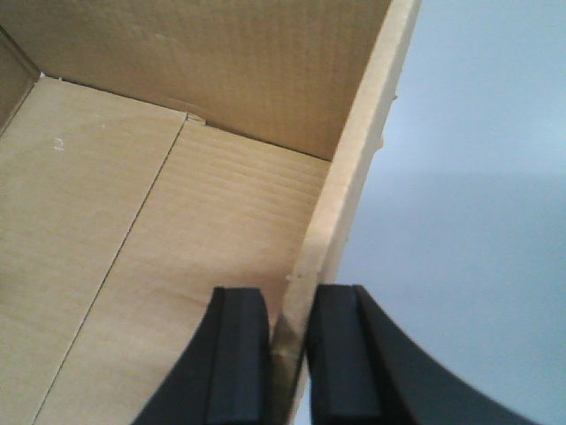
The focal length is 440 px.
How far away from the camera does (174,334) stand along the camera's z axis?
0.955ft

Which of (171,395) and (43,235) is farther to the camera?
(43,235)

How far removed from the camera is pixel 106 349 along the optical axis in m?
0.293

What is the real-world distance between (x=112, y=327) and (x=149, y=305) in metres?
0.027

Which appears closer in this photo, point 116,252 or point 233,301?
point 233,301

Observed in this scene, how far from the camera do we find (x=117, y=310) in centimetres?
30.3

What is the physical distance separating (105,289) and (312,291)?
24.9 cm

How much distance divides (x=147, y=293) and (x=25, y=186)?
13.5cm

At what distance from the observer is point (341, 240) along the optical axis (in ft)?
0.439

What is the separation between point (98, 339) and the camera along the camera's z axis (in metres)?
0.296

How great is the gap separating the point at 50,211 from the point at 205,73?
0.525 feet

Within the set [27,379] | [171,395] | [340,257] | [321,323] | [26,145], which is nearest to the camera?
[171,395]

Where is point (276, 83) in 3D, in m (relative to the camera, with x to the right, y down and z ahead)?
(-0.004, -0.073, 0.277)

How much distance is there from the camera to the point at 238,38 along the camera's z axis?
0.820 ft

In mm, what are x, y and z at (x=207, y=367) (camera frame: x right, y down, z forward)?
(-13, 30, 78)

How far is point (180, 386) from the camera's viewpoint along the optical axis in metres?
0.074

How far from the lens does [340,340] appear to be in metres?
0.088

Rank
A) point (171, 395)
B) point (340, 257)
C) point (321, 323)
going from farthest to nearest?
1. point (340, 257)
2. point (321, 323)
3. point (171, 395)

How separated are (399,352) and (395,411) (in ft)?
0.042

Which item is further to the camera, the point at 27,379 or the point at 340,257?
the point at 27,379

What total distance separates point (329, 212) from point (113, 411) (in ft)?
0.791

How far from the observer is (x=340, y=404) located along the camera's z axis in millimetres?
74

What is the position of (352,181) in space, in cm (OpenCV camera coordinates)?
(1.8, -0.5, 11.3)
